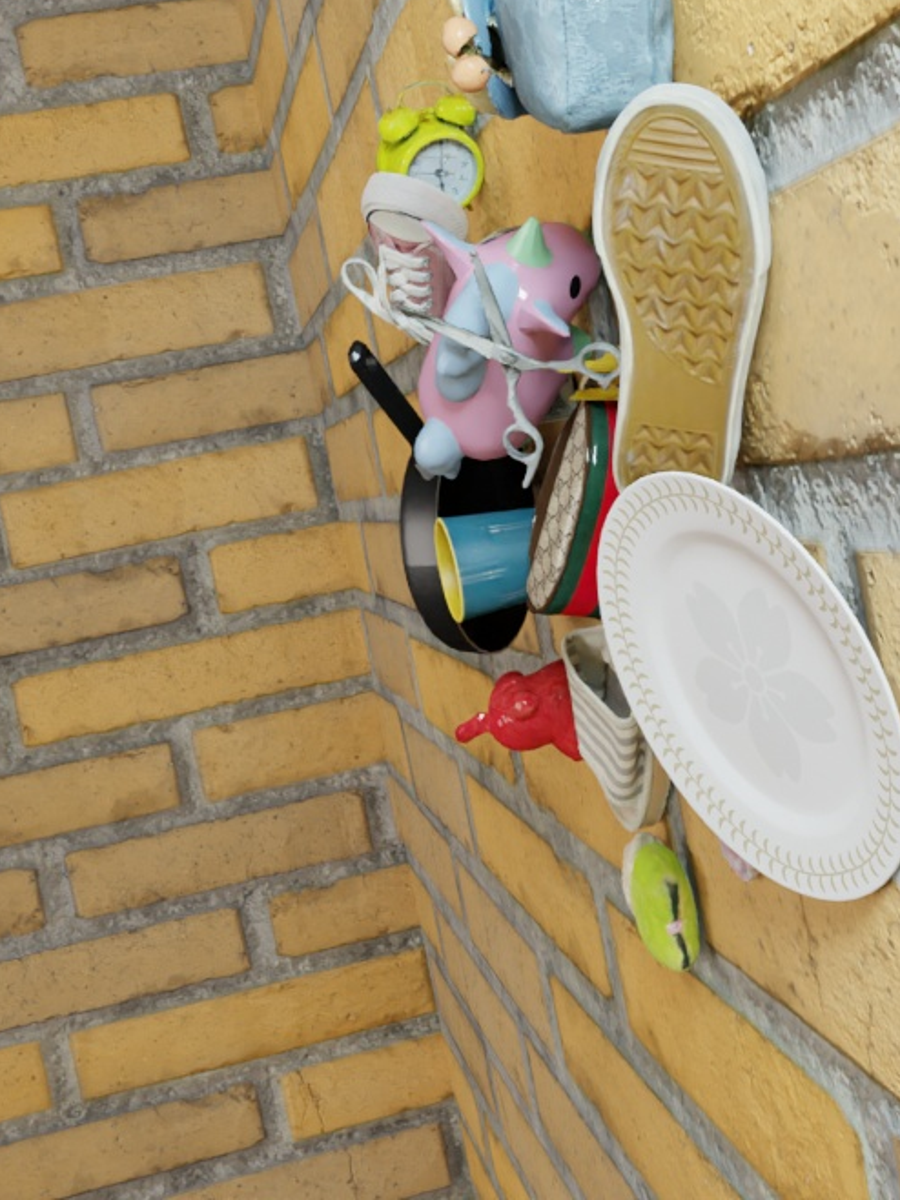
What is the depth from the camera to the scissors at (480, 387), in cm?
102.8
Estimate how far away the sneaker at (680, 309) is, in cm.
86.4
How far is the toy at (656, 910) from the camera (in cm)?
122.0
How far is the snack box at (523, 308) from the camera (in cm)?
128.9
